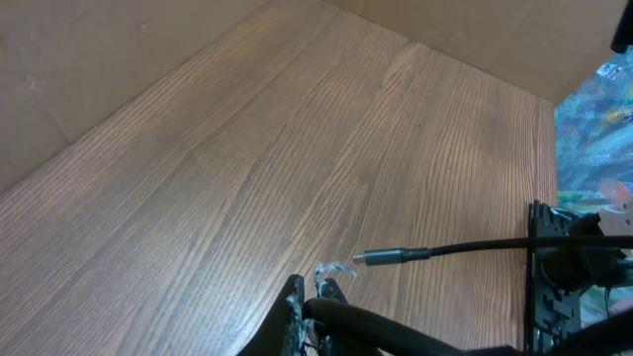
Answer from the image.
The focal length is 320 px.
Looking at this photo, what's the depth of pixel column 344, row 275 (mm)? 466 mm
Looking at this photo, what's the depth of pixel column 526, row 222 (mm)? 591 mm
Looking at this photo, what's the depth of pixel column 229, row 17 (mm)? 735 mm
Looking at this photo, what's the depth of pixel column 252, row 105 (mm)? 626 mm
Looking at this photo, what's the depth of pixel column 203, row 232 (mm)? 461 mm
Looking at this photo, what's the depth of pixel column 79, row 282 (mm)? 394 mm
